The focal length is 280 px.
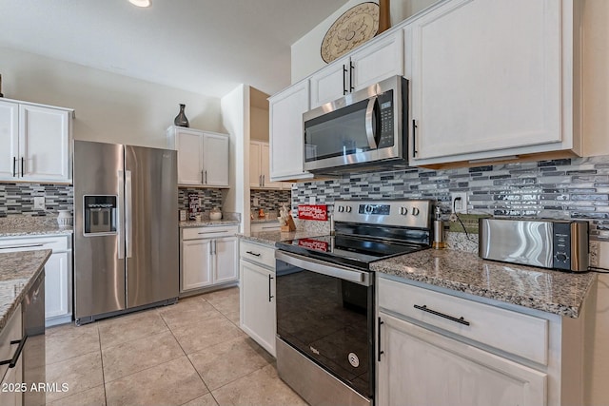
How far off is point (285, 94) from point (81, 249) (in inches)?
92.8

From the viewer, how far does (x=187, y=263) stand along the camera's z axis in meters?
3.26

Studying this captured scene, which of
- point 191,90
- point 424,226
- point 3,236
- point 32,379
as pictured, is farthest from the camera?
point 191,90

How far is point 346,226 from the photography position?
2.04m

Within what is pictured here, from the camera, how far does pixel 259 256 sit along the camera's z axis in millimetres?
1990

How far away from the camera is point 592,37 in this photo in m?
1.10

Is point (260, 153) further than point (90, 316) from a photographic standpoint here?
Yes

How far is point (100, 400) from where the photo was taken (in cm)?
161

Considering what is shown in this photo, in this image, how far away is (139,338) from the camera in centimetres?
234

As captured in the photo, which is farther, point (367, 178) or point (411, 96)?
point (367, 178)

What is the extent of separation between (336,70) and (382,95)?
51 centimetres

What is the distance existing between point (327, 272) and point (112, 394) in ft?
5.02

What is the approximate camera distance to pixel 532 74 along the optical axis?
1.04 m

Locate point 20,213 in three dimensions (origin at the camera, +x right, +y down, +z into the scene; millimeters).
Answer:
(-2894, 107, 2830)

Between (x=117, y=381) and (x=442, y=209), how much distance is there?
2.28 metres

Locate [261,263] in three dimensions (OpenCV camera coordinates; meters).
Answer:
(-0.31, 0.43, 1.98)

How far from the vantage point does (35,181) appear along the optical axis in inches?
104

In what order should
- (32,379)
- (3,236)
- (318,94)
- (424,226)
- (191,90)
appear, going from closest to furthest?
(32,379) < (424,226) < (318,94) < (3,236) < (191,90)

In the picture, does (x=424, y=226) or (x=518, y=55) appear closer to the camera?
(x=518, y=55)

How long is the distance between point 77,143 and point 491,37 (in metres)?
3.20

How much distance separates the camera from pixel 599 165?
1.09m

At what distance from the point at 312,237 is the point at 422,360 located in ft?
3.72

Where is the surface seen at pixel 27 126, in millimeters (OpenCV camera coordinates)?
(-2594, -712, 2598)
